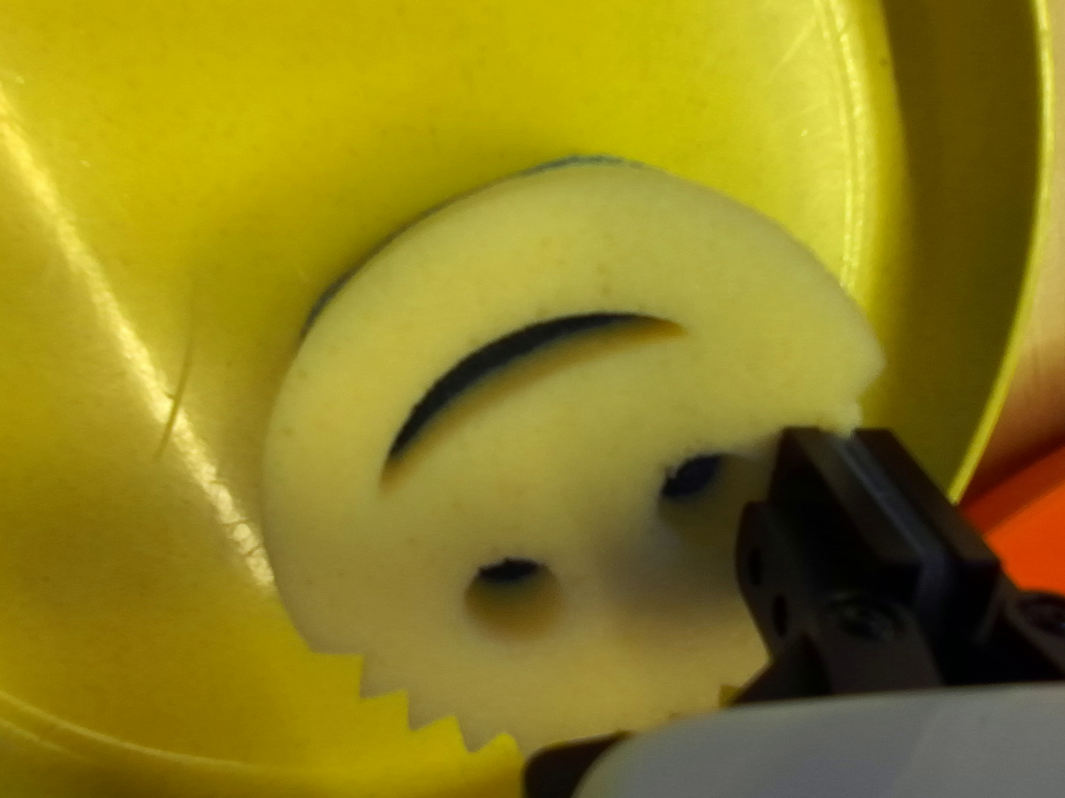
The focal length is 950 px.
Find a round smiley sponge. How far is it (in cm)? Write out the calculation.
Position in the image: (568, 354)
Edge pixels: (448, 713), (661, 172)
Apparent size = √((661 − 448)² + (713 − 172)²) = 581 px
Actual size ≈ 9.6 cm
Distance = focal length × actual size / apparent size = 950 × 9.6 / 581 = 15.7 cm
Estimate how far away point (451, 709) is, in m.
0.170
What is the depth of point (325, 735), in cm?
21.4
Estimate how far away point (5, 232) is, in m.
0.165
